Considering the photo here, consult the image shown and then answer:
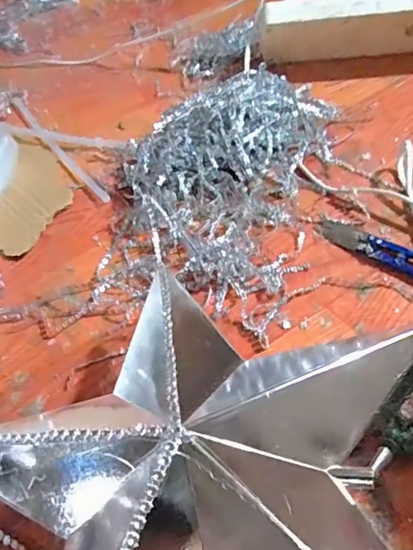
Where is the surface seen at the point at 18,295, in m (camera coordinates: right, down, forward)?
(-0.153, 0.017, 0.400)

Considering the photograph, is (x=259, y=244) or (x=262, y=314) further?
(x=259, y=244)

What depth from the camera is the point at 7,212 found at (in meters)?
0.476

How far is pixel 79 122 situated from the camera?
58.9cm

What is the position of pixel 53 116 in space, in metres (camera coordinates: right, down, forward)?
(-0.188, -0.194, 0.602)

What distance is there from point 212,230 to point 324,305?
0.367ft

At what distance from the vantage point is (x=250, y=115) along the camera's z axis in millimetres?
465

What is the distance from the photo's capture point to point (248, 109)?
18.39 inches

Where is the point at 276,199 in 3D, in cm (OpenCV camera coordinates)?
(6.2, -6.7, 43.6)

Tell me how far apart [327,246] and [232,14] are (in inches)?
19.07

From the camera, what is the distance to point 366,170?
45.1 cm

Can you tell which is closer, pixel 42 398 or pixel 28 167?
pixel 42 398

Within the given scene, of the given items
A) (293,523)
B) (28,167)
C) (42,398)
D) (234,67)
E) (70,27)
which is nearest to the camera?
(293,523)

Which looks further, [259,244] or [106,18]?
[106,18]

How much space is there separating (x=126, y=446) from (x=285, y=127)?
1.190 feet

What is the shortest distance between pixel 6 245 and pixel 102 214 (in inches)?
3.52

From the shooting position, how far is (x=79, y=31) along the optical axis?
76.7 cm

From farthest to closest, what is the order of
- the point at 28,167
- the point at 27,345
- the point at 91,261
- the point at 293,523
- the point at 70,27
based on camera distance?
the point at 70,27, the point at 28,167, the point at 91,261, the point at 27,345, the point at 293,523

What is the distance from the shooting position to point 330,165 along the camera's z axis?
1.513ft

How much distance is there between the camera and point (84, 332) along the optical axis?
14.52 inches

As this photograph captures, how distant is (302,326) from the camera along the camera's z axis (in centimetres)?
34.3

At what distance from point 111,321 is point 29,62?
518 millimetres

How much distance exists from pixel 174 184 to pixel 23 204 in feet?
0.510
